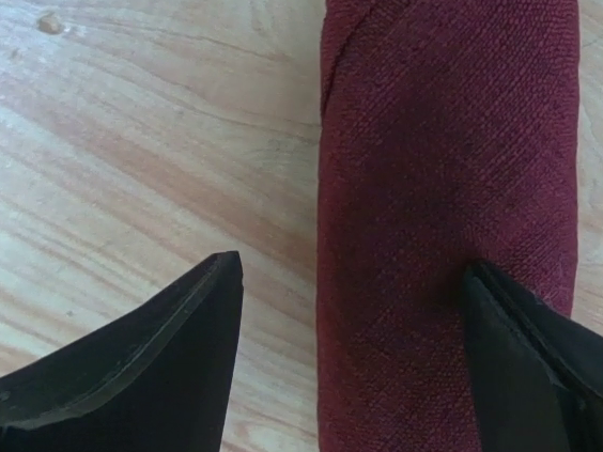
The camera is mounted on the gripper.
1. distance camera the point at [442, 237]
Roughly 14.8 centimeters from the viewpoint.
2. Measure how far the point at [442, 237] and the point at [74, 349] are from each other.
approx 8.0 centimeters
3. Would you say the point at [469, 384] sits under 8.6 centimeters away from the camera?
no
